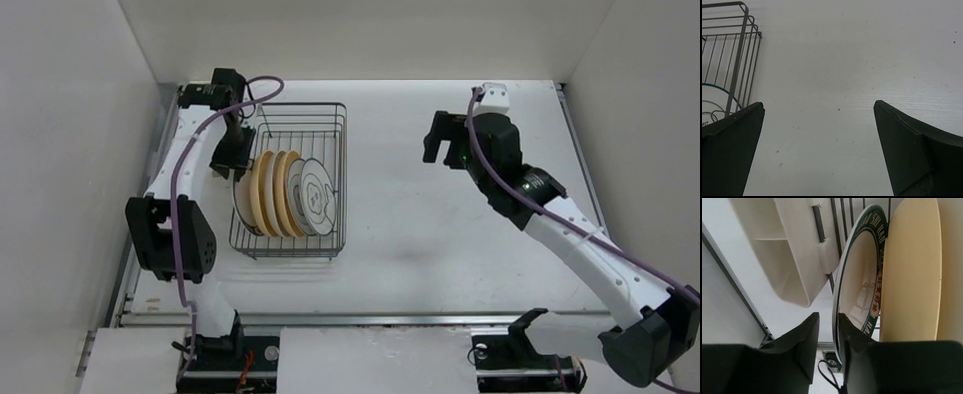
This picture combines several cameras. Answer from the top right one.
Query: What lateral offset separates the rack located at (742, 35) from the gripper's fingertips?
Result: left 160 millimetres
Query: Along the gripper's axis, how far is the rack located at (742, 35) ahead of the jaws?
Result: roughly 234 millimetres
